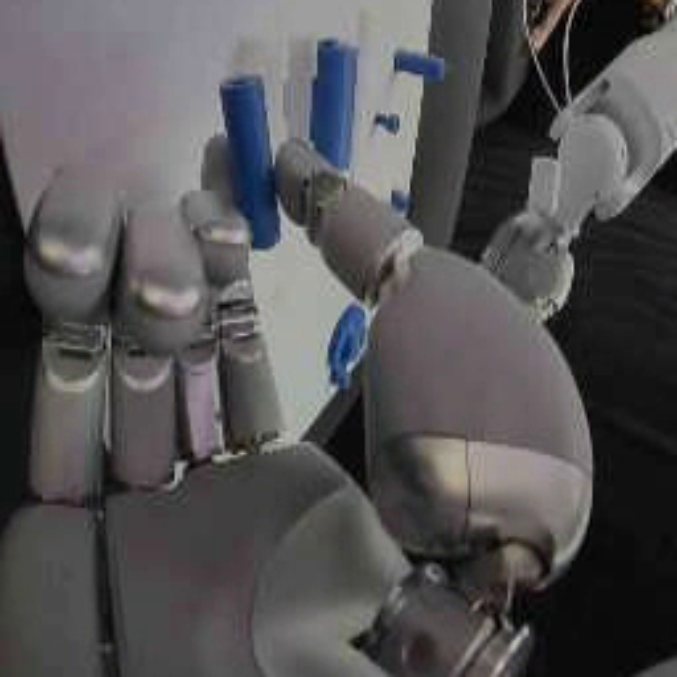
Between the surface at x=355, y=347 and the surface at x=146, y=48, the nearer to the camera turns out to be the surface at x=146, y=48.
In camera coordinates, the surface at x=122, y=157 has a depth of 4in.
Of the surface at x=276, y=305 and the surface at x=19, y=51, the more remote from the camera is the surface at x=276, y=305.
The distance between the camera and the surface at x=334, y=292 comes out to 13in.
The surface at x=355, y=347 and the surface at x=429, y=218 are 11in apart.
